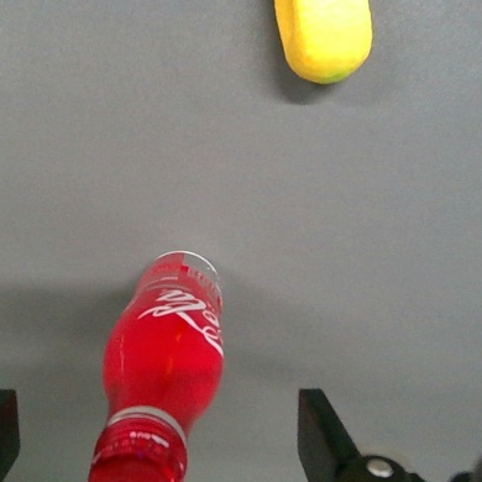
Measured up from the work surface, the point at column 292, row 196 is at 0.0 cm.
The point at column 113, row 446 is 19.0 cm above the work surface.
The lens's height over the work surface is 30.4 cm.
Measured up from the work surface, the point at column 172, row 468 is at 19.2 cm.
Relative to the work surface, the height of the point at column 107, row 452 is 19.2 cm.
